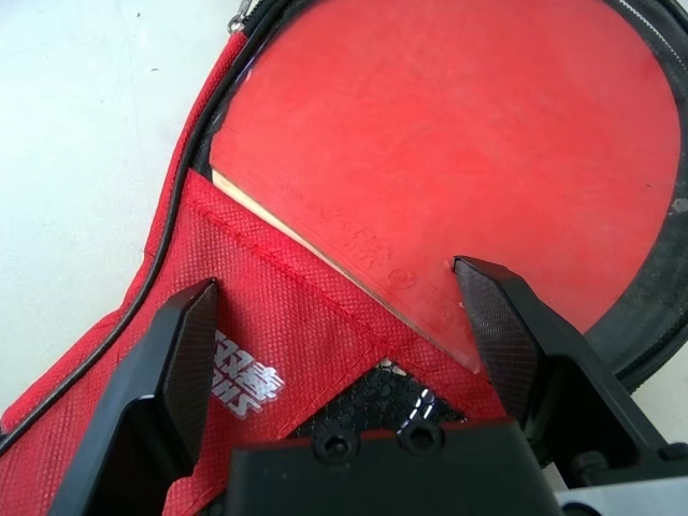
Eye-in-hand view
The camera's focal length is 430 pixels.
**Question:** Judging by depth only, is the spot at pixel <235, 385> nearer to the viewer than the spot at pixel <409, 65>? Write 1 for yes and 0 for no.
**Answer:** 1

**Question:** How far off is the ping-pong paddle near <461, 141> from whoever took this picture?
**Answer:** 6.5 inches

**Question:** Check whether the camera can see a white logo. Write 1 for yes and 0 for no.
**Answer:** 1

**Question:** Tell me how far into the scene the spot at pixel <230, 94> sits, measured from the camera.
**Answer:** 6.8 inches

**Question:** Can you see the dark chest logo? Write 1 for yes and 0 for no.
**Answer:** 0

